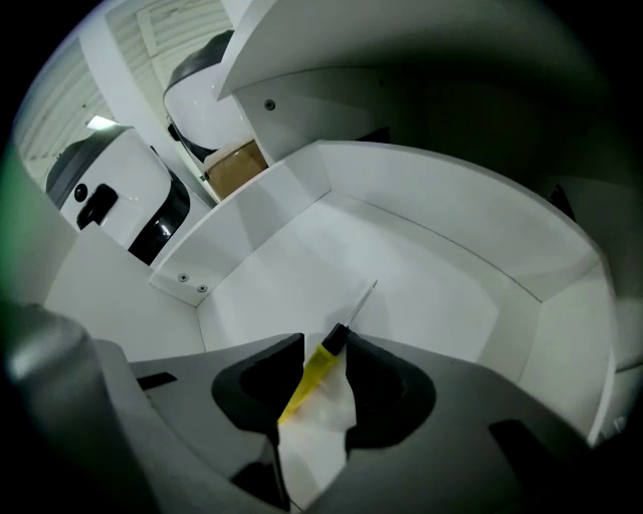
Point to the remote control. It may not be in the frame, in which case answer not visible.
not visible
